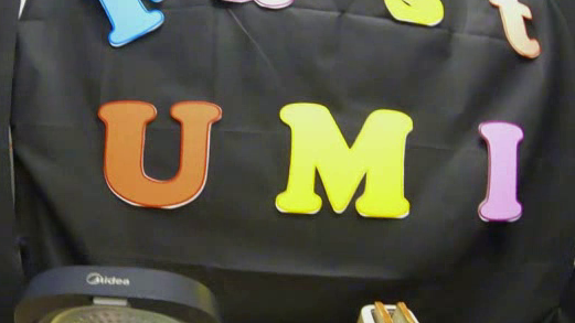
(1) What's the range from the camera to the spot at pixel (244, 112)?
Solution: About 0.828 metres
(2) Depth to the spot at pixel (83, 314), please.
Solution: About 0.266 metres
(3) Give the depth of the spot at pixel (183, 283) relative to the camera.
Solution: About 0.269 metres
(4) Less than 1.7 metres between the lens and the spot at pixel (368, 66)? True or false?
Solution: True
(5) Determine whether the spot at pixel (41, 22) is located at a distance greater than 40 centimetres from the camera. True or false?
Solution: True
